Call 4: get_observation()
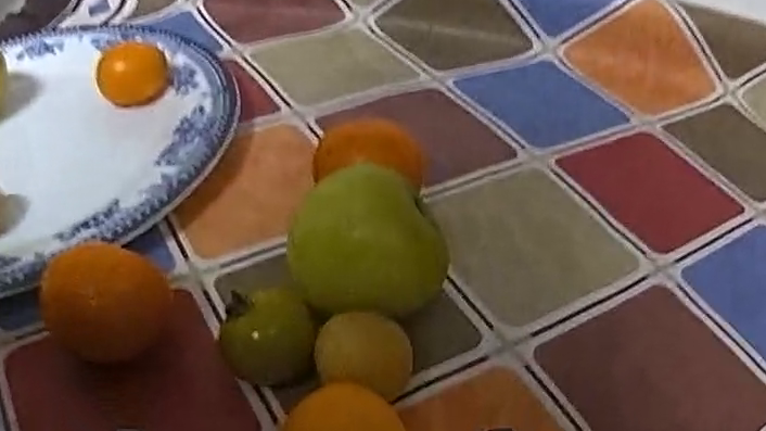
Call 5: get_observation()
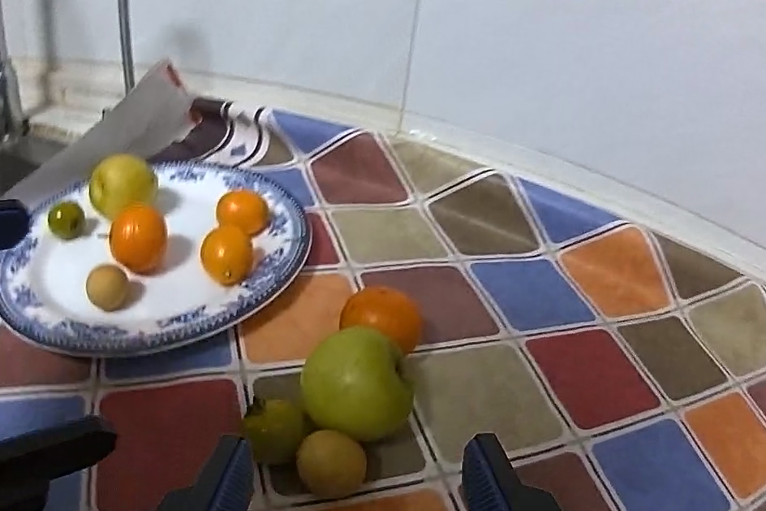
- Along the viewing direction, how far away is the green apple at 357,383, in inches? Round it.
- around 8 inches
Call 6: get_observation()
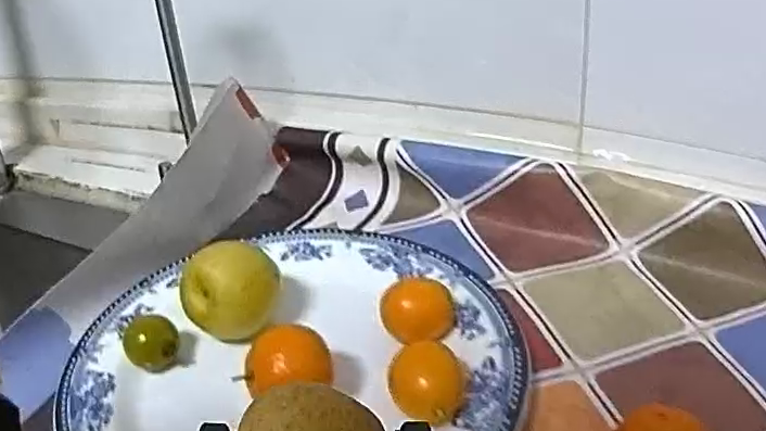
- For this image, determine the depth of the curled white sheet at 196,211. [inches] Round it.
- around 16 inches
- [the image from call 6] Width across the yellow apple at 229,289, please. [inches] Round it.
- around 2 inches
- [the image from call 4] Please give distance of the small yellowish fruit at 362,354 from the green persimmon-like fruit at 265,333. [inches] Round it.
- around 1 inch
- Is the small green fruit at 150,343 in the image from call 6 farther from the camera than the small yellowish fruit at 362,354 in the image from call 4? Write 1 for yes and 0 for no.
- 1
